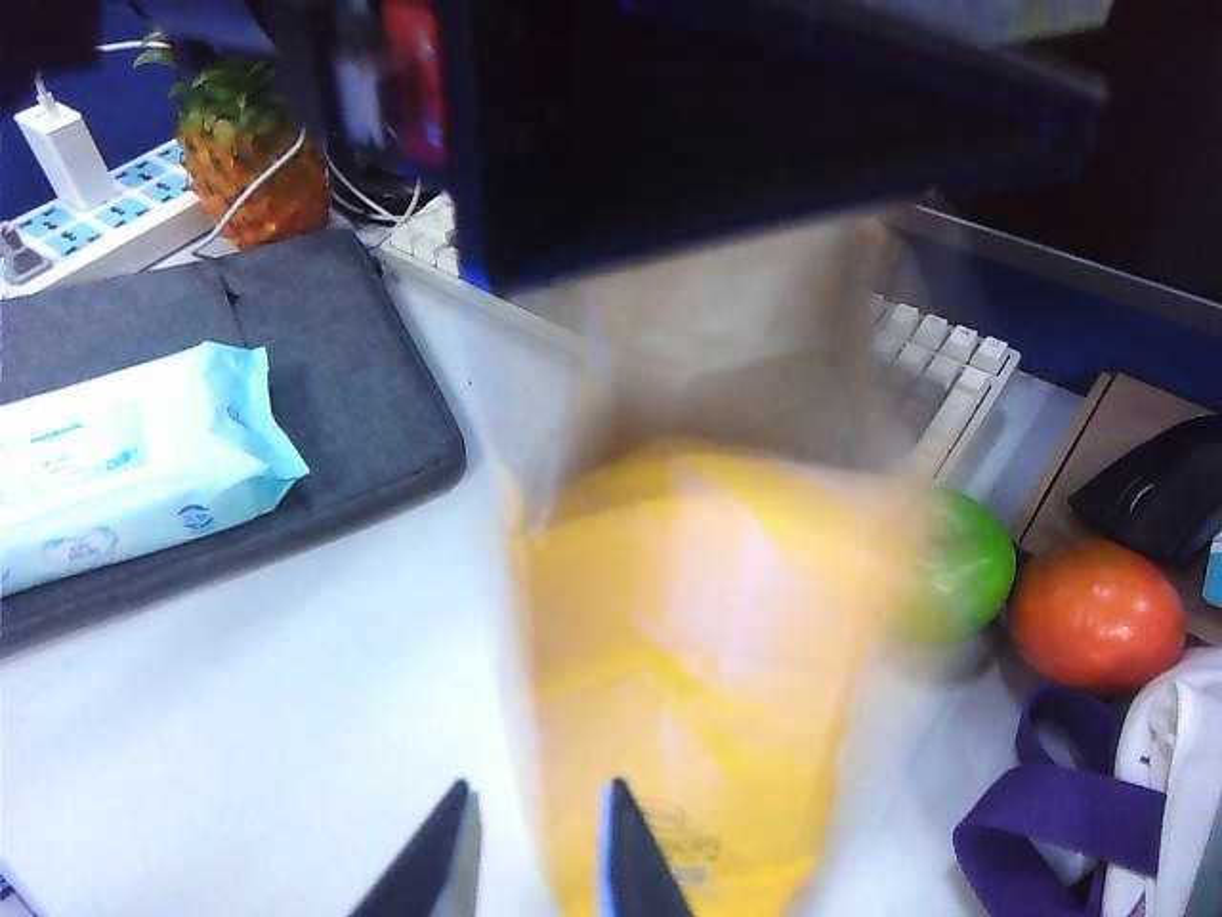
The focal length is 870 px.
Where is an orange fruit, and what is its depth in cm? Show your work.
Position in the image: (1098, 610)
Endpoints: (1072, 686), (1127, 548)
Span in pixels = √((1127 - 1072)² + (686 - 548)²) = 149 px
Actual span ≈ 7.1 cm
Distance = focal length · actual span / span in pixels = 870 · 7.1 / 149 = 41.5 cm
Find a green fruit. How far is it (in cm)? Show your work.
Position in the image: (963, 562)
Endpoints: (949, 642), (980, 504)
Span in pixels = √((980 - 949)² + (642 - 504)²) = 141 px
Actual span ≈ 7.2 cm
Distance = focal length · actual span / span in pixels = 870 · 7.2 / 141 = 44.4 cm
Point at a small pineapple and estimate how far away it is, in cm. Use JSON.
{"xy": [237, 127], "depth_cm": 61.8}
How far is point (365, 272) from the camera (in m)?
0.651
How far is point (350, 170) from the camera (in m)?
0.699
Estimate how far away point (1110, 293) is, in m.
0.396
